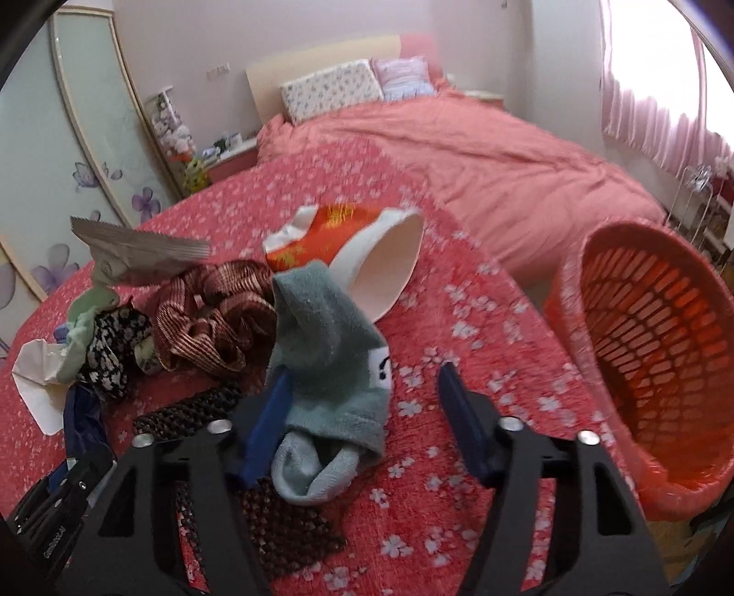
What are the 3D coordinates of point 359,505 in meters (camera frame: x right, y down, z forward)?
(-0.003, 0.081, 0.089)

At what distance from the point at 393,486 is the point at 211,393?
94 mm

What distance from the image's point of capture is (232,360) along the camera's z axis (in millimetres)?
126

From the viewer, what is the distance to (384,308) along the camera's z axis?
0.146 metres

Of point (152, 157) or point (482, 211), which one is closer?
point (482, 211)

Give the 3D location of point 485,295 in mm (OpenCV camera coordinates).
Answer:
(64, -2, 146)

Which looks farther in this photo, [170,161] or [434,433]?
[170,161]

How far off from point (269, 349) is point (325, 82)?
6.397ft

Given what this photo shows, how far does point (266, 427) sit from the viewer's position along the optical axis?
0.257ft

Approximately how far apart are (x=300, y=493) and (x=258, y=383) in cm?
6.5

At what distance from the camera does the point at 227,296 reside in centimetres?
13.8

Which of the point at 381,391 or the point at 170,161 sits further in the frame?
the point at 170,161

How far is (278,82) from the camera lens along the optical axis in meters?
1.437

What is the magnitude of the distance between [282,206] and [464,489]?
26.3 centimetres

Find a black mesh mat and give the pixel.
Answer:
[285,527]

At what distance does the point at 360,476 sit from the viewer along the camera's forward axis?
9.8 centimetres

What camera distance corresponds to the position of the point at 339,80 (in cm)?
144.4

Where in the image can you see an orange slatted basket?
(652, 349)

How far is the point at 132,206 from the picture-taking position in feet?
3.816

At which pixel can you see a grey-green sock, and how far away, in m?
(330,349), 0.101 m
